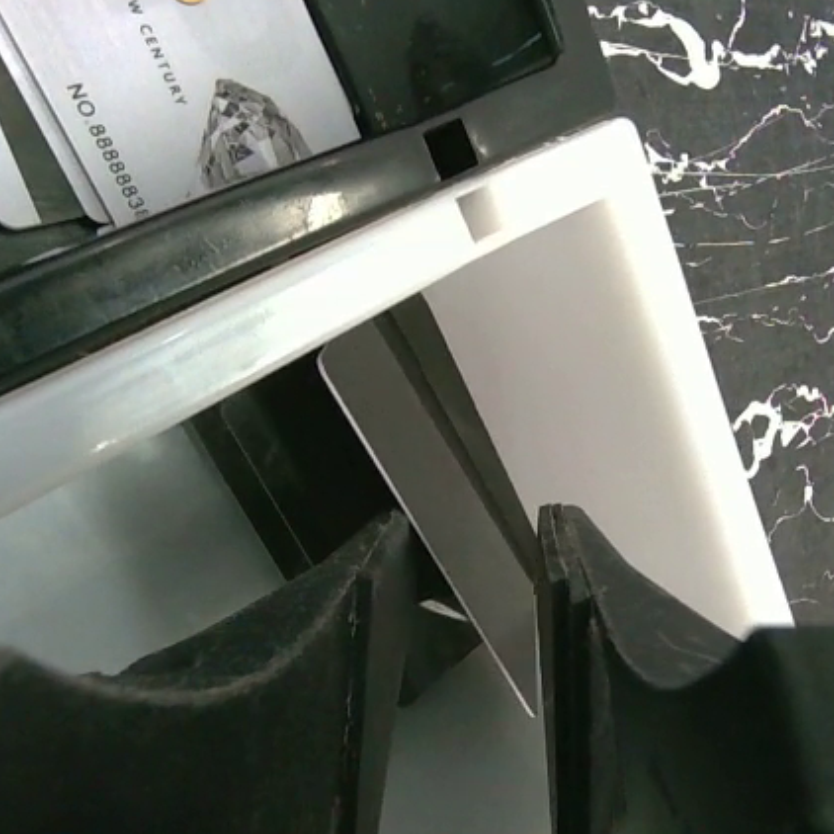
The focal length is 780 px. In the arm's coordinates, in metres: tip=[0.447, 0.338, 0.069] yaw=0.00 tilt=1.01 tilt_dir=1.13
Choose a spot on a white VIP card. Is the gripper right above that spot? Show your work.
White VIP card: at (184, 74)
Spot straight below the gripper: (365, 495)
Gap right in the image ≈ -0.046 m
Gap up in the image ≈ 0.083 m
Image right, in the arm's axes = (cos(yaw), sin(yaw)) = (cos(0.00), sin(0.00)) = (1.000, 0.000)
Image up, in the arm's axes = (-sin(yaw), cos(yaw)) = (0.000, 1.000)
Move = gap right × image right + gap up × image up = -0.046 × (1.000, 0.000) + 0.083 × (0.000, 1.000) = (-0.046, 0.083) m
Goal = tip + move = (0.447, 0.338) + (-0.046, 0.083) = (0.401, 0.421) m
Length of the move = √((-0.046)² + 0.083²) = 0.095 m
Lined up (within 0.02 m)? 0.095 ≥ 0.02, so no
